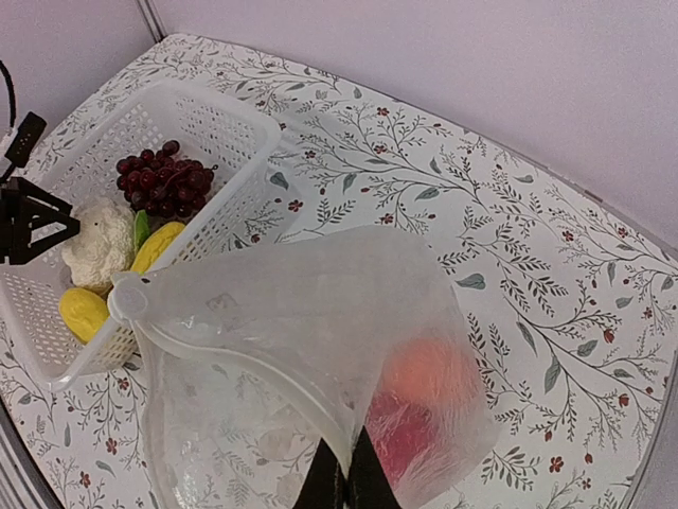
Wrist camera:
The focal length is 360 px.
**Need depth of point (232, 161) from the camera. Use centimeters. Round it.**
Roughly 43 cm.

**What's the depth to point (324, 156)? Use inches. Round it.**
Roughly 18 in.

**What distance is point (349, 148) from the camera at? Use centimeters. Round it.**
Roughly 45 cm.

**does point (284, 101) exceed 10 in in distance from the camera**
Yep.

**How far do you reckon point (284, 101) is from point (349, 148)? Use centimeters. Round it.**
Roughly 15 cm.

